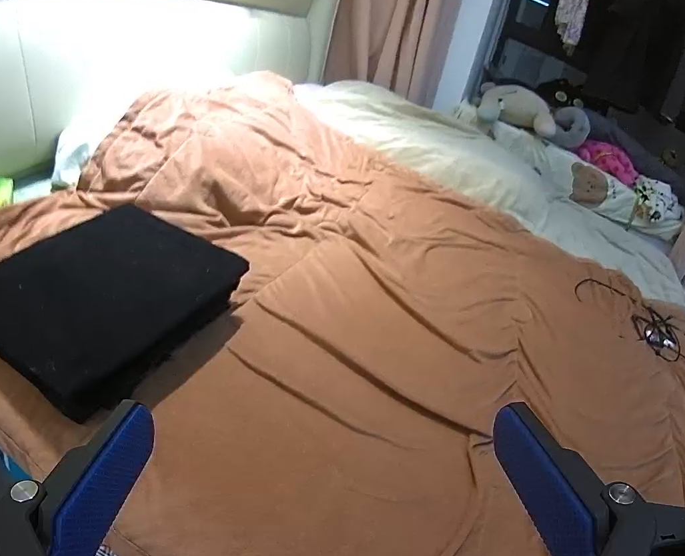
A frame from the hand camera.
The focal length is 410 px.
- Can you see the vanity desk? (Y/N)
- N
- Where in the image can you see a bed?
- 383,421
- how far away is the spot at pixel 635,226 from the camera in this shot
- The range from the camera to the spot at pixel 635,226 is 1.516 metres.
